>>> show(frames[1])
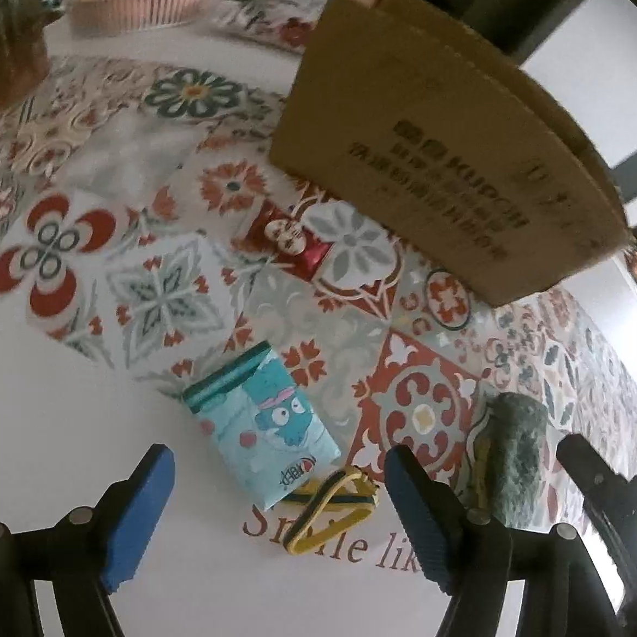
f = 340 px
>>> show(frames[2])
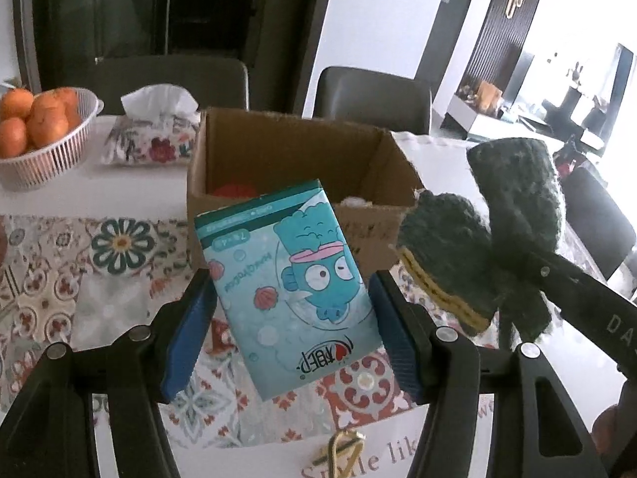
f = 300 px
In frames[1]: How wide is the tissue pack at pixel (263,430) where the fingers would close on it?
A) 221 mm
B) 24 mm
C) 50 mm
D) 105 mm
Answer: C)
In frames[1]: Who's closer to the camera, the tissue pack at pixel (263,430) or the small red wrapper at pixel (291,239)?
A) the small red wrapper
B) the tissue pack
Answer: B)
